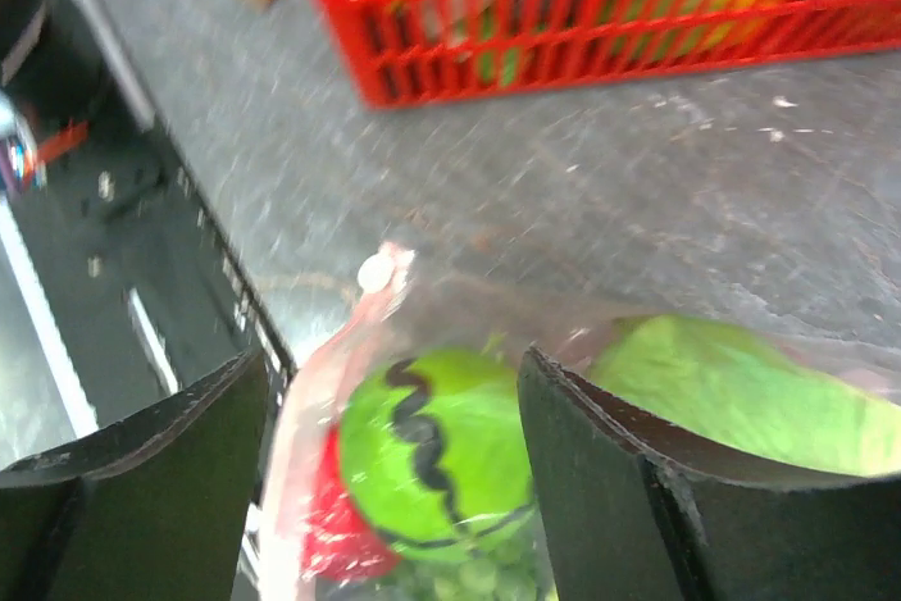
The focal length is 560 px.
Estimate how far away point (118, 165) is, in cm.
37.2
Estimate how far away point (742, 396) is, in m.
0.218
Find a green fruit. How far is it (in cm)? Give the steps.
Pixel: (433, 444)
Endpoints: (418, 358), (449, 561)
Size in pixels = √((449 − 418)² + (561 − 358)²) = 205 px
Physical size ≈ 7.0 cm
Distance = focal length × physical size ÷ size in pixels = 560 × 7.0 ÷ 205 = 19.1 cm
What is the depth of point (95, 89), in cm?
38.0
